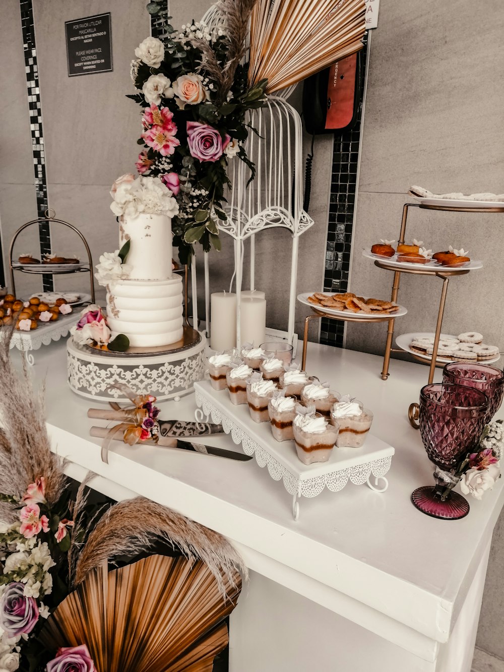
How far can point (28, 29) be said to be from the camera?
84.7 inches

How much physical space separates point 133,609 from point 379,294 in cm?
107

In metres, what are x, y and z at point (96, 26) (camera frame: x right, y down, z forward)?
(-0.62, -1.23, 1.93)

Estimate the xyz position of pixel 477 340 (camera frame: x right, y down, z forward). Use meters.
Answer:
(0.58, 0.01, 1.24)

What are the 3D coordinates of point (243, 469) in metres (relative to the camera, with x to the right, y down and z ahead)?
(-0.02, 0.24, 0.88)

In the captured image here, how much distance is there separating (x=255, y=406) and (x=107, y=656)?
0.49 m

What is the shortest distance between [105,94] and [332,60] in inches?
47.4

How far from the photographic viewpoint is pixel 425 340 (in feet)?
4.11

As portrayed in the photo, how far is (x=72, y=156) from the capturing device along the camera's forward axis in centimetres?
213

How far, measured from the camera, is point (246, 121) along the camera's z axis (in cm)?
153

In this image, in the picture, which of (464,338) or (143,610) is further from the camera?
(464,338)

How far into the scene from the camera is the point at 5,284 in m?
2.56

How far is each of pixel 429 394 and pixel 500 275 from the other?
23.9 inches

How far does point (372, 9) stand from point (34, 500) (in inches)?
57.7

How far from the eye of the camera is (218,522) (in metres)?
0.80

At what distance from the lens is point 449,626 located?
0.59 meters

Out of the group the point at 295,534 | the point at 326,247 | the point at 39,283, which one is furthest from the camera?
the point at 39,283

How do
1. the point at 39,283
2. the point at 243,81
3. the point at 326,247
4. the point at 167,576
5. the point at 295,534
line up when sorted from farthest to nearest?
1. the point at 39,283
2. the point at 326,247
3. the point at 243,81
4. the point at 167,576
5. the point at 295,534

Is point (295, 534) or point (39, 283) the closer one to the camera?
point (295, 534)

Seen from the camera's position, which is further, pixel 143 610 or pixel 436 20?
pixel 436 20

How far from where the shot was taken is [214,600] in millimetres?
834

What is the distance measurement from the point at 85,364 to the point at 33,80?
1747mm

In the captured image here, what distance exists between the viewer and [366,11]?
124 cm
